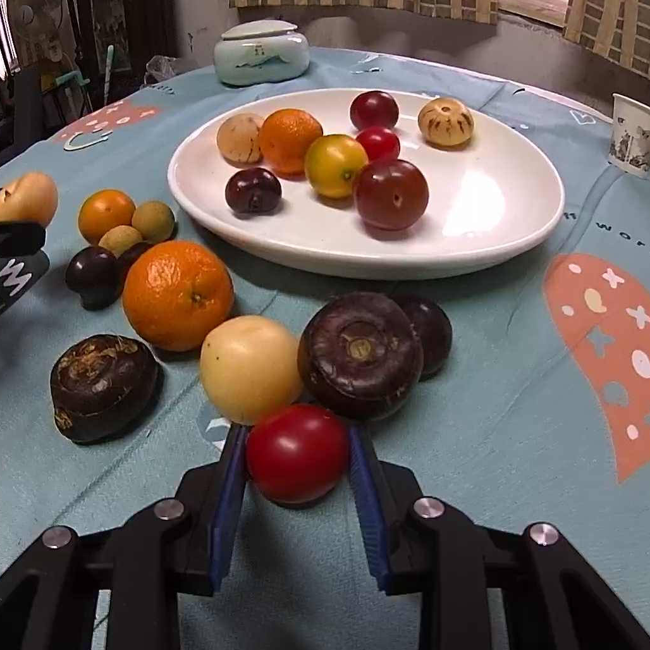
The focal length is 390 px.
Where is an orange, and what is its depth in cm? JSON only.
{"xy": [177, 293], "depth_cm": 14.0}
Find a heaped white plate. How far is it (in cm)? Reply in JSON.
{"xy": [496, 196], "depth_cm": 22.2}
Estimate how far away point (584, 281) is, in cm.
17.4
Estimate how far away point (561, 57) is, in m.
0.630
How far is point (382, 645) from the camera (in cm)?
8.8
